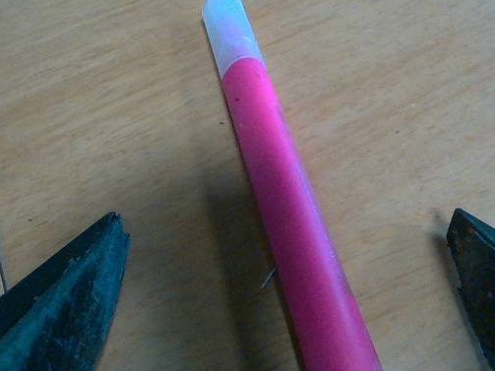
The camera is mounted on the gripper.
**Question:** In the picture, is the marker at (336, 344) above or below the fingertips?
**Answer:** below

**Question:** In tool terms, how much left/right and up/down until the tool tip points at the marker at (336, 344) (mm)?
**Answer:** right 9, down 8

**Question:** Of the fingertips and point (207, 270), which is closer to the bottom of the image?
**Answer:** point (207, 270)

